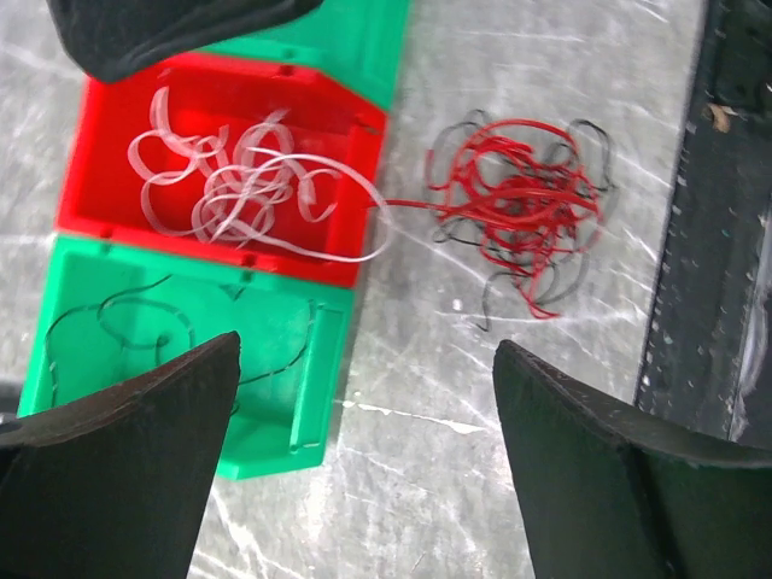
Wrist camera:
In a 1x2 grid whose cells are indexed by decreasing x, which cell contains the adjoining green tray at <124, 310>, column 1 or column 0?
column 1
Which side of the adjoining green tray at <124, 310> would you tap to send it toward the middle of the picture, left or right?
left
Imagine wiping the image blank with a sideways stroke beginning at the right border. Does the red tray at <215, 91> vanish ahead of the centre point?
no
